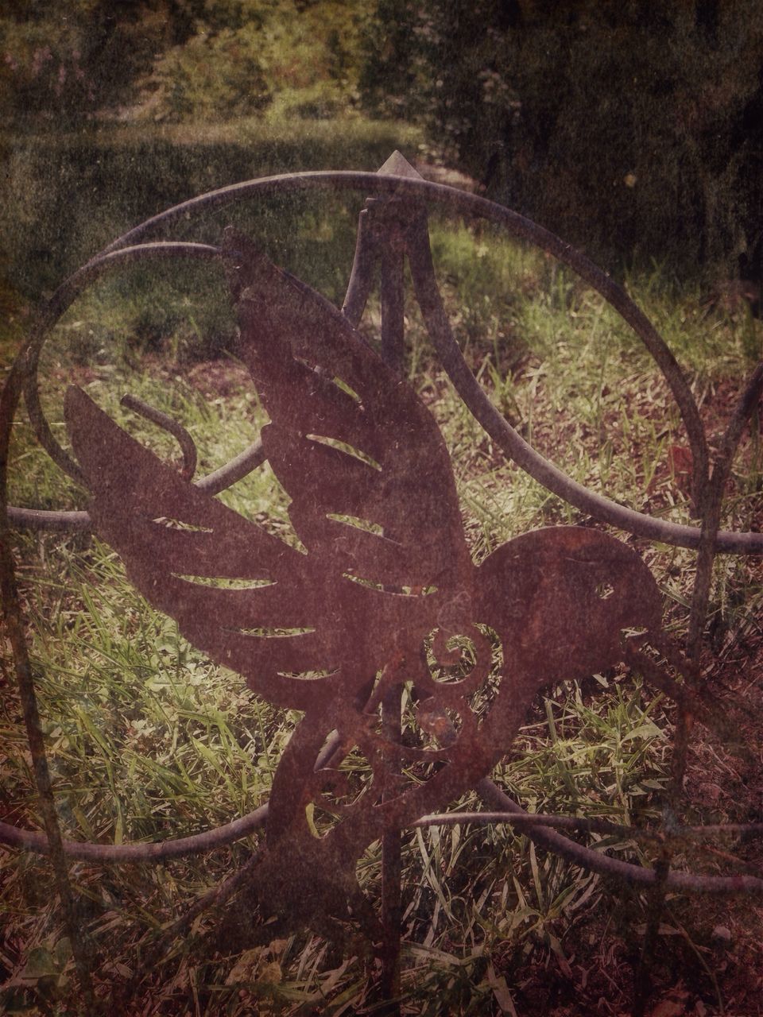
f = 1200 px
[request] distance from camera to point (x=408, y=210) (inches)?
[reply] 22.2 in.
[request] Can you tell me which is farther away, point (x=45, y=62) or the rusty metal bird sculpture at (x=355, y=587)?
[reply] Point (x=45, y=62).
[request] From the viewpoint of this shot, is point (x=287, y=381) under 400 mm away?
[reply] No.
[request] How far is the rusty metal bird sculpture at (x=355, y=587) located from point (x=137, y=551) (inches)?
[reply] 4.1 in.
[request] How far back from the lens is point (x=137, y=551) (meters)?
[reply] 0.562 m.
